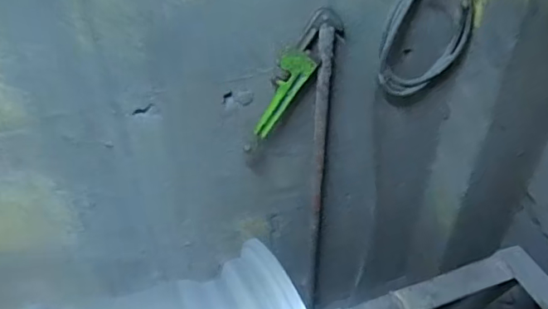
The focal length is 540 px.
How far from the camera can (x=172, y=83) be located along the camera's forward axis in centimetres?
81.3

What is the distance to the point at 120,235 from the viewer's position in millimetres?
979

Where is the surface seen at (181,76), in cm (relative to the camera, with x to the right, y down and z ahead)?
(-14.0, -11.8, 81.3)

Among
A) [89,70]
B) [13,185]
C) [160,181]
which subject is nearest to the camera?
[89,70]

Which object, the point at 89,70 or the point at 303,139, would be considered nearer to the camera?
the point at 89,70

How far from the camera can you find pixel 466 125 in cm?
100.7

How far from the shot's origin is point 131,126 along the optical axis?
834 mm

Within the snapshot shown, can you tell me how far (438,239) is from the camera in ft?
3.849

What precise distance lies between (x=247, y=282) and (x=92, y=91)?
0.387 m

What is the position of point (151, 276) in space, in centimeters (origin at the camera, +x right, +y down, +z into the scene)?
(-23.8, 23.6, 104.6)

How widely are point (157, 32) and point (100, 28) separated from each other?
0.075m

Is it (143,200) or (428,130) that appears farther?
(428,130)

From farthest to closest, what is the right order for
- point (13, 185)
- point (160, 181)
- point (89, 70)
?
point (160, 181) > point (13, 185) > point (89, 70)

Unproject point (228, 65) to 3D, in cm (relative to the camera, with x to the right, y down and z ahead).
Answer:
(-7.1, -13.9, 83.8)

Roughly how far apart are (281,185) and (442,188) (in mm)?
349

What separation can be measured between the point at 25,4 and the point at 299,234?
26.38 inches

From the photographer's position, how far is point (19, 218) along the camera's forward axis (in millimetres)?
871

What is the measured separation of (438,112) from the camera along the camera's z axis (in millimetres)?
1039

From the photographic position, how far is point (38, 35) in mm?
694

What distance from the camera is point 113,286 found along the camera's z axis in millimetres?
1030

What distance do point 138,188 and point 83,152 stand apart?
0.425 feet

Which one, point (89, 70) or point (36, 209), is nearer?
point (89, 70)

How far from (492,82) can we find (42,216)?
2.577 feet
